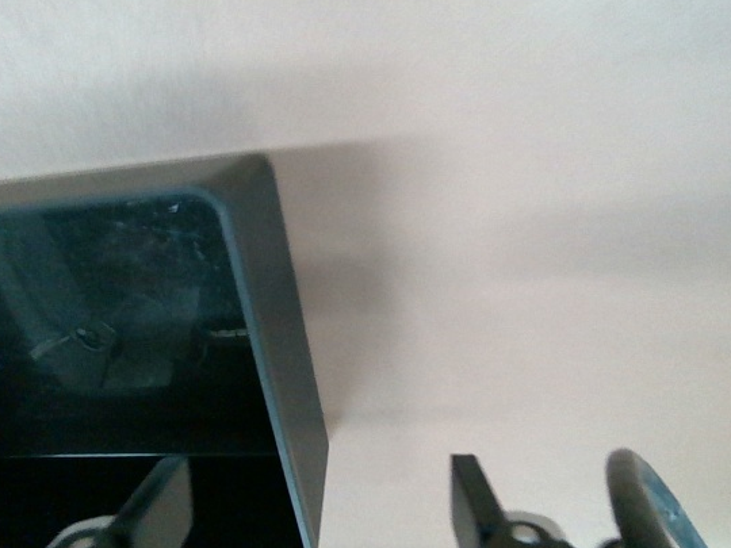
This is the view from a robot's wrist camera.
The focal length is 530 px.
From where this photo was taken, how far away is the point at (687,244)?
10.9 inches

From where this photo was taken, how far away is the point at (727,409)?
12.4 inches

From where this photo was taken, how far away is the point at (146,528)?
4.7 inches

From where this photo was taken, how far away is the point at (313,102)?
10.4 inches

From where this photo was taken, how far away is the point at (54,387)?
13.7 inches

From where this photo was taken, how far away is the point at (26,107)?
10.9 inches

